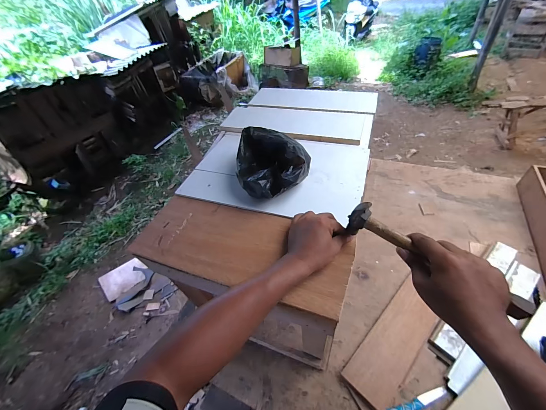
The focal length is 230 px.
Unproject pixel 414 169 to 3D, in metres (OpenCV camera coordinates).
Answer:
(0.721, -0.183, 1.194)

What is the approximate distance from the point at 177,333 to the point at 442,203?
1168 mm

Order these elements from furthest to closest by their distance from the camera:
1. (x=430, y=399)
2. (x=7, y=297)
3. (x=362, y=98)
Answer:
(x=7, y=297)
(x=362, y=98)
(x=430, y=399)

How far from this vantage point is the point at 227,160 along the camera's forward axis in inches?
26.65

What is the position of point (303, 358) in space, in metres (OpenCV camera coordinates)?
(0.091, 0.453, 0.693)

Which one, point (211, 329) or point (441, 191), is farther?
point (441, 191)

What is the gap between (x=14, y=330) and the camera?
5.526ft

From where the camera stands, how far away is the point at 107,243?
2057 mm

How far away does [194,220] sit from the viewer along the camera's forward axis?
545mm

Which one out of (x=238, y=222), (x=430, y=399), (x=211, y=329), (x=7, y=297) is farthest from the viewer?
(x=7, y=297)

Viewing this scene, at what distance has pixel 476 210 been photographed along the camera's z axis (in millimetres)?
992

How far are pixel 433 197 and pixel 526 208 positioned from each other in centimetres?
31.2

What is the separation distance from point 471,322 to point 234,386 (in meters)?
0.668

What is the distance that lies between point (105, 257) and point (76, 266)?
206 mm

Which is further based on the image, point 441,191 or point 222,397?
point 441,191

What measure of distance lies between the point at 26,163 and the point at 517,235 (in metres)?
3.326

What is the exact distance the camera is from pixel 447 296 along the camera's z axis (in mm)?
299

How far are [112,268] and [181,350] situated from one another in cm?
206.6

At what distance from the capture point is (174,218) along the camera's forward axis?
0.557 m

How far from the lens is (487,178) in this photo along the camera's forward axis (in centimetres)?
110.2

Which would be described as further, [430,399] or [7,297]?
[7,297]

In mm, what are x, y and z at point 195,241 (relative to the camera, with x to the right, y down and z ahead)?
(-167, 78, 501)

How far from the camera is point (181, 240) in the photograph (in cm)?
51.2
